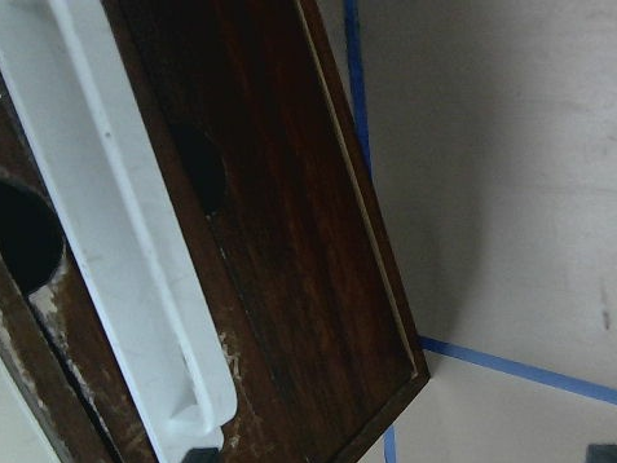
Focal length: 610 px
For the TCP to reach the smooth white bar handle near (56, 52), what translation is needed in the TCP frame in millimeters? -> left 106; up 110; forward 48
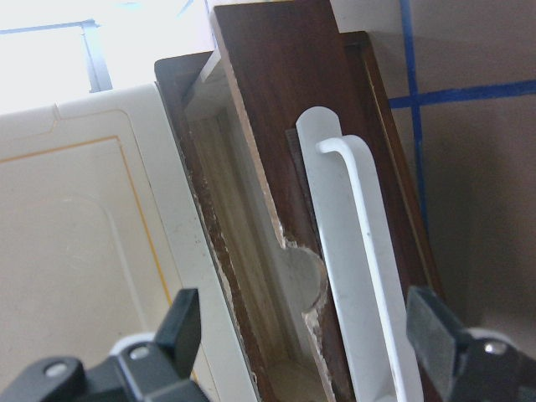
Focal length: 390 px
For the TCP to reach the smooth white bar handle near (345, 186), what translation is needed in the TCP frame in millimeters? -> right 27; up 32; forward 74
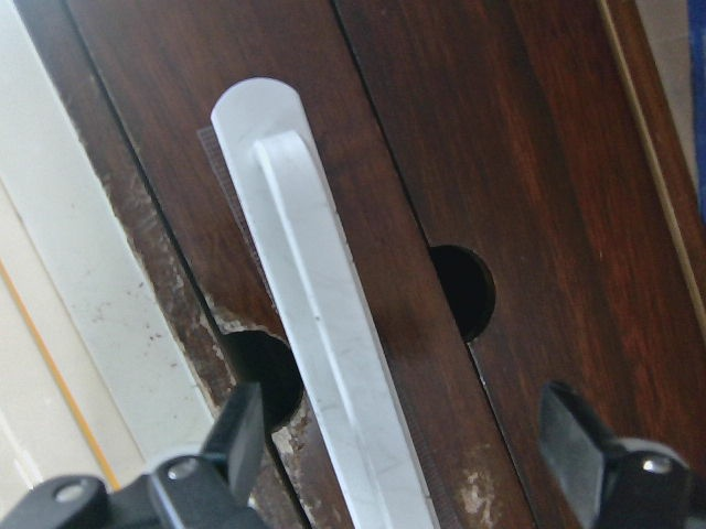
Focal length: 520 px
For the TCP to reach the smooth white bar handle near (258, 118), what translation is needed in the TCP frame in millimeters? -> left 45; up 82; forward 22
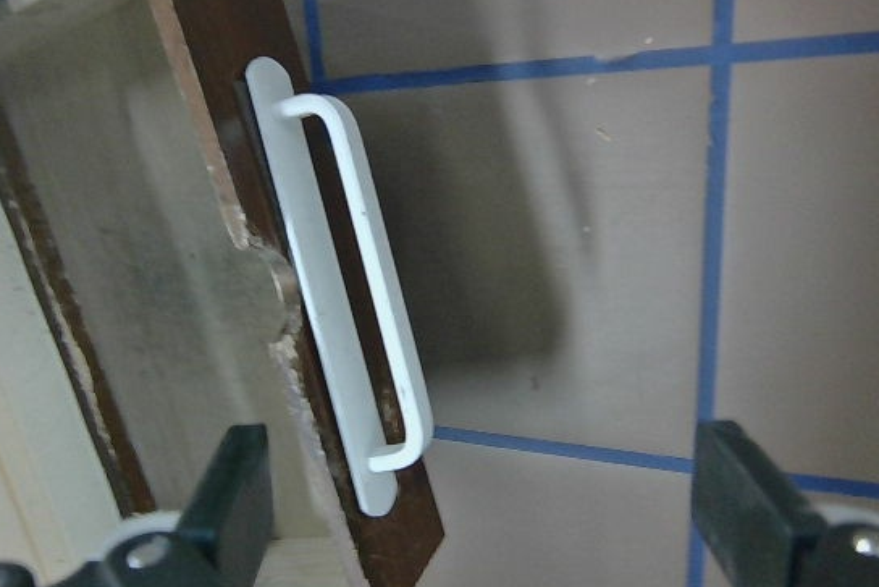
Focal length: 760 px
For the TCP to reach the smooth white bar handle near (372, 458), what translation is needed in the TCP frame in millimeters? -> left 38; down 77; forward 148
